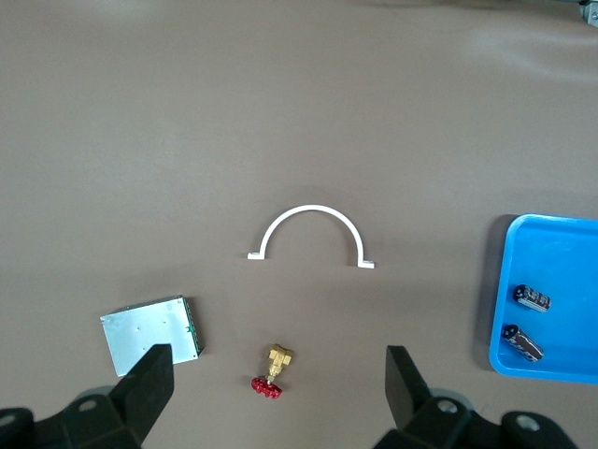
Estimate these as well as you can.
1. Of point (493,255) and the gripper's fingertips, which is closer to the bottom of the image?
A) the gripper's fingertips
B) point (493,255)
A
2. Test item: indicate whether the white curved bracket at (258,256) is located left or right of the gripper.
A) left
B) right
A
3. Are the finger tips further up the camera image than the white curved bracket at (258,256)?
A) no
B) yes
A
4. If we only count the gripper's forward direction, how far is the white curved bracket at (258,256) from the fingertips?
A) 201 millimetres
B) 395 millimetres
B
